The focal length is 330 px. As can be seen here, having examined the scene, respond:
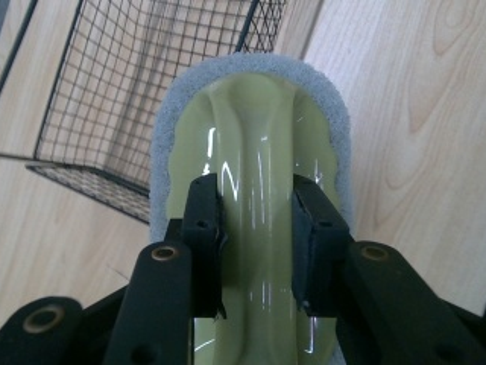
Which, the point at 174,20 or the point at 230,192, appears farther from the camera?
the point at 174,20

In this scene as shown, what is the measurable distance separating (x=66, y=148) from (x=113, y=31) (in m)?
0.13

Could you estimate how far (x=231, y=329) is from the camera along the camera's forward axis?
8.8 cm

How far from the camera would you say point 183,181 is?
0.12 m

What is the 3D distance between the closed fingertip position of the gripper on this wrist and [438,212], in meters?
0.18

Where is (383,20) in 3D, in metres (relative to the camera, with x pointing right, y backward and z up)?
(0.104, -0.254, 0.121)

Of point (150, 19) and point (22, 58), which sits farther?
point (22, 58)

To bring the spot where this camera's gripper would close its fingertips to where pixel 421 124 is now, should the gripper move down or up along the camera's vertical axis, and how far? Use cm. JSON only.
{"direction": "up", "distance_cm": 4.9}

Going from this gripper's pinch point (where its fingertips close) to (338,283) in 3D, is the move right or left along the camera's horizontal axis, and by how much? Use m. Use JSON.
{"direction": "right", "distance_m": 0.021}

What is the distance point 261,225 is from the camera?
0.297 feet

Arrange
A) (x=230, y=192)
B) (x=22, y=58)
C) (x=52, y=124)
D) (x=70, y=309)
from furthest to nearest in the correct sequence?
(x=22, y=58), (x=52, y=124), (x=230, y=192), (x=70, y=309)

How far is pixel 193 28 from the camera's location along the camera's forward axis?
30.1 cm

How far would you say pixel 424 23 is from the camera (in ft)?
0.81

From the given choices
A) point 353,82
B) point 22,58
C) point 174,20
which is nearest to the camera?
point 353,82

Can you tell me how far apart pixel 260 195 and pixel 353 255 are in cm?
2.9

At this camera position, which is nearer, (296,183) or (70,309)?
(70,309)

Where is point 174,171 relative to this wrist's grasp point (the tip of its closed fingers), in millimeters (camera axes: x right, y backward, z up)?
(-27, -10, 12)

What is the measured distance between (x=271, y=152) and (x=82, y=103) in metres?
0.31

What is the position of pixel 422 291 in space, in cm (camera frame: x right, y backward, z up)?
(3.3, -6.3, -2.0)

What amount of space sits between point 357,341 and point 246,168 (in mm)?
49

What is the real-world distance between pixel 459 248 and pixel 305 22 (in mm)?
201

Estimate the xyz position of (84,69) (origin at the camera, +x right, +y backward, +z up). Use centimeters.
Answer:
(-17.1, -34.1, 12.2)

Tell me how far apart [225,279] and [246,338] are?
0.65 inches

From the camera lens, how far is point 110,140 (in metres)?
0.32

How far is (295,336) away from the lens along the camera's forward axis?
8.9 centimetres

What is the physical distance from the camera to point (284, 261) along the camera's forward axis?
0.294 ft

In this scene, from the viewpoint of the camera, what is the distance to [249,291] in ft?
0.29
